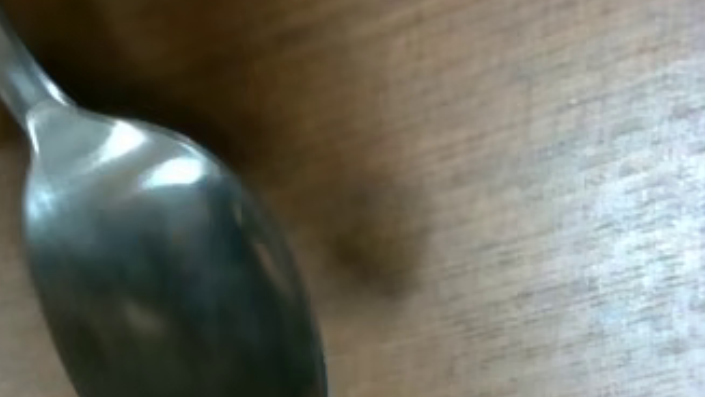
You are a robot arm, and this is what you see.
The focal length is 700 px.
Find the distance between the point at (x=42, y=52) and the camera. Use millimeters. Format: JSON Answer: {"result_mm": 96}
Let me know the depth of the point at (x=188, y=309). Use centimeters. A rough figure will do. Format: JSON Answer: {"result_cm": 10}
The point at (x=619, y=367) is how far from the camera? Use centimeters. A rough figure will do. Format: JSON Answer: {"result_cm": 13}
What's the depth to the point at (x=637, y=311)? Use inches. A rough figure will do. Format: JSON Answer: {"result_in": 5}
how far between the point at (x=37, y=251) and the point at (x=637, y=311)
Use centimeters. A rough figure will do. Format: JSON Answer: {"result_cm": 10}
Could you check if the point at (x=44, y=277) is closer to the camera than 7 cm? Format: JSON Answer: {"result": false}
